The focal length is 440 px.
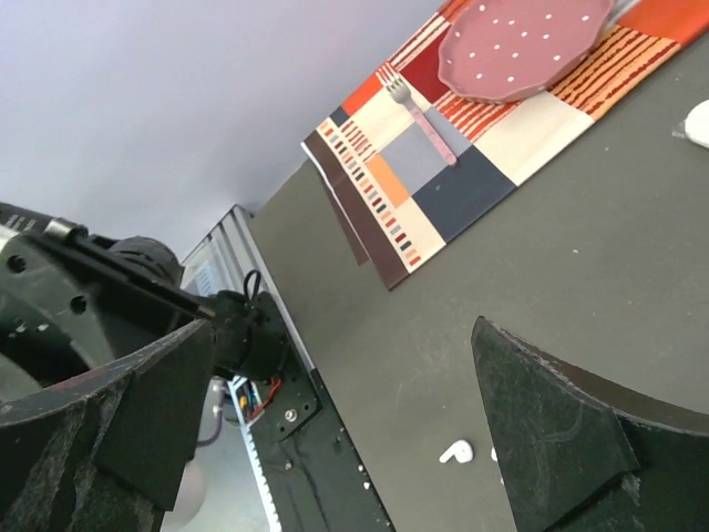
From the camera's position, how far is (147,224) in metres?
0.702

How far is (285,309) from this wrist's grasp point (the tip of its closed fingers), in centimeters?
43.9

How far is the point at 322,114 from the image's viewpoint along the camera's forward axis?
27.39 inches

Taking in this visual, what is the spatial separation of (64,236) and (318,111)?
0.548 m

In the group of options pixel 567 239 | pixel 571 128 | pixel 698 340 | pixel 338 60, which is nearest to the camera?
pixel 698 340

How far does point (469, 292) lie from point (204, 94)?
1.485 feet

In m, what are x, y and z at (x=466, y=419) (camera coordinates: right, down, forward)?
(0.101, 0.134, 0.387)

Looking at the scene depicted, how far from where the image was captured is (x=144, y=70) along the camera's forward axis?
0.553 meters

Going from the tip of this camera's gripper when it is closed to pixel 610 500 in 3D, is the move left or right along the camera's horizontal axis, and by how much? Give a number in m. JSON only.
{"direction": "right", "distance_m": 0.047}

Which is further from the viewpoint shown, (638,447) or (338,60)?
(338,60)

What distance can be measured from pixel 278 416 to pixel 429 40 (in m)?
0.535

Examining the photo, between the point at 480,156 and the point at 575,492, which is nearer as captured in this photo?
the point at 575,492

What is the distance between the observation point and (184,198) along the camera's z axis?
27.44 inches

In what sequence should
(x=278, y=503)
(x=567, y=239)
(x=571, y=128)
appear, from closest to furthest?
(x=567, y=239) < (x=571, y=128) < (x=278, y=503)

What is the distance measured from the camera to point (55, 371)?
199 mm

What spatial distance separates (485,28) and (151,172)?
1.662ft

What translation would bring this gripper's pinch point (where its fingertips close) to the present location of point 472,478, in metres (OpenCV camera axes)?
(0.104, 0.157, 0.217)

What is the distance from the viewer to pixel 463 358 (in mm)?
411

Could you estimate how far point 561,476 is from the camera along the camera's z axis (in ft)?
0.289

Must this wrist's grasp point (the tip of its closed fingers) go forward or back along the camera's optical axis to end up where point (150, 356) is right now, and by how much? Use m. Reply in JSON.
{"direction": "back", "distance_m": 0.044}

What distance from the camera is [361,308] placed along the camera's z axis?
50.5 centimetres

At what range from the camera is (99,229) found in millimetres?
671

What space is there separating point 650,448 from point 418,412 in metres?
0.372

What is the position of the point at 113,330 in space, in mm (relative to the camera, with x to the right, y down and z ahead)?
(-104, 26, 186)

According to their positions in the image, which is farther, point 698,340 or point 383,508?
point 383,508

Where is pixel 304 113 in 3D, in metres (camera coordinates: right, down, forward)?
(-0.079, -0.245, 0.681)

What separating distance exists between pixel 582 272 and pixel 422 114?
0.963 ft
